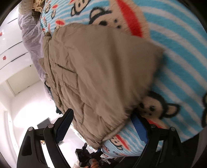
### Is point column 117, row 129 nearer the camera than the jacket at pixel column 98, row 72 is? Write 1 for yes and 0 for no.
0

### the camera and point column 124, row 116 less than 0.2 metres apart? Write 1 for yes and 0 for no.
1

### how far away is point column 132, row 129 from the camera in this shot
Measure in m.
0.104 metres

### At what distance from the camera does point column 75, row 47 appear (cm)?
7.4 centimetres

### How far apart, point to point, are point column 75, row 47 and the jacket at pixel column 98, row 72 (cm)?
3.9 centimetres

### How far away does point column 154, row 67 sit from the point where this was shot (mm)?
39 millimetres

